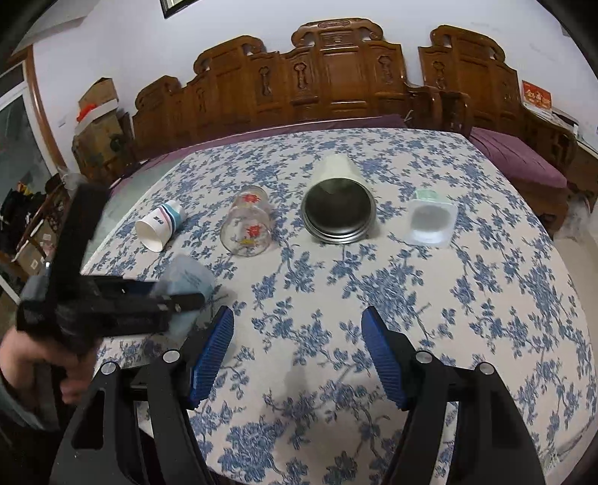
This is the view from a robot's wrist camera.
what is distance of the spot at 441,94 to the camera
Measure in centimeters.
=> 62.0 cm
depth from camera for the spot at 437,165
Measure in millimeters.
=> 412 mm
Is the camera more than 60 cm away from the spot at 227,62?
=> Yes
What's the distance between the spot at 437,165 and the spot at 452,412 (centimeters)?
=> 45.4 cm
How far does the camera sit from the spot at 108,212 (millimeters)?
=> 642 mm
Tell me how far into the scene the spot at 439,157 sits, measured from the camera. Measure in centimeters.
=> 43.9 cm
